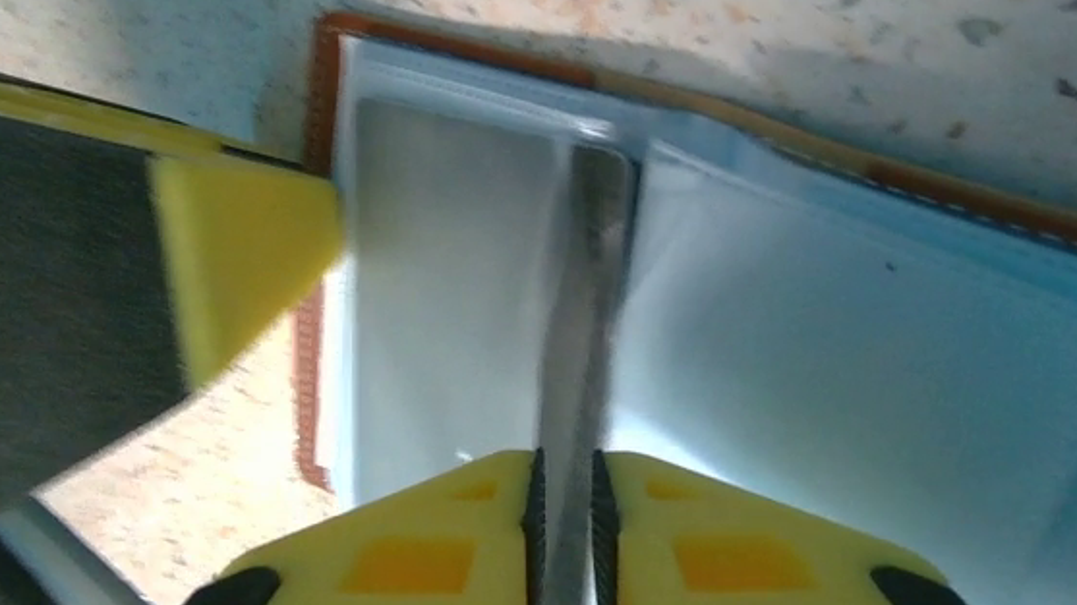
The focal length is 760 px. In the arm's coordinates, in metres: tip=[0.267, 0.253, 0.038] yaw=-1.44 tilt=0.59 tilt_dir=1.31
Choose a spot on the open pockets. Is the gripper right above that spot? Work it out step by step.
Open pockets: at (865, 352)
Spot straight below the gripper: (652, 405)
Gap right in the picture ≈ 0.028 m
Gap up in the picture ≈ 0.015 m
Picture right, in the arm's axes = (cos(yaw), sin(yaw)) = (cos(-1.44), sin(-1.44)) = (0.130, -0.991)
Picture up, in the arm's axes = (-sin(yaw), cos(yaw)) = (0.991, 0.130)
Move = gap right × picture right + gap up × picture up = 0.028 × (0.130, -0.991) + 0.015 × (0.991, 0.130) = (0.019, -0.026) m
Goal = tip + move = (0.267, 0.253) + (0.019, -0.026) = (0.286, 0.227) m
Distance to move = √(0.019² + (-0.026)²) = 0.032 m
Lined up (within 0.02 m)? 0.032 ≥ 0.02, so no
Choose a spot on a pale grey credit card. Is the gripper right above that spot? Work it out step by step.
Pale grey credit card: at (590, 296)
Spot straight below the gripper: (652, 405)
Gap right in the picture ≈ -0.012 m
Gap up in the picture ≈ 0.015 m
Picture right, in the arm's axes = (cos(yaw), sin(yaw)) = (cos(-1.44), sin(-1.44)) = (0.130, -0.991)
Picture up, in the arm's axes = (-sin(yaw), cos(yaw)) = (0.991, 0.130)
Move = gap right × picture right + gap up × picture up = -0.012 × (0.130, -0.991) + 0.015 × (0.991, 0.130) = (0.013, 0.014) m
Goal = tip + move = (0.267, 0.253) + (0.013, 0.014) = (0.280, 0.267) m
Distance to move = √(0.013² + 0.014²) = 0.019 m
Lined up (within 0.02 m)? 0.019 < 0.02, so yes
